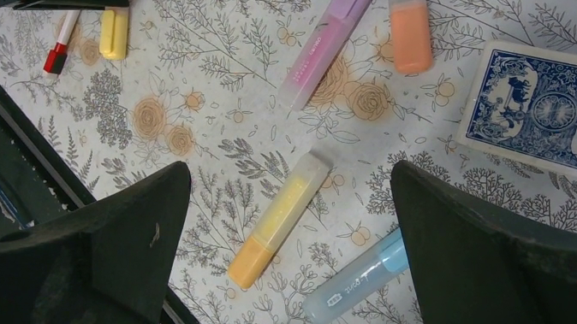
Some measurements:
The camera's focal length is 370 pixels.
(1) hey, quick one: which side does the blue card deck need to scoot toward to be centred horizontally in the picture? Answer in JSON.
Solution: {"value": "left"}
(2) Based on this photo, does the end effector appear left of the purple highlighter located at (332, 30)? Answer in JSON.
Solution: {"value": true}
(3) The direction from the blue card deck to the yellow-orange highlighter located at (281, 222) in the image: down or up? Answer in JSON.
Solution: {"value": "down"}
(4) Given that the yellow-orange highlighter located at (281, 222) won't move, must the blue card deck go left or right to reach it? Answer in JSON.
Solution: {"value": "left"}
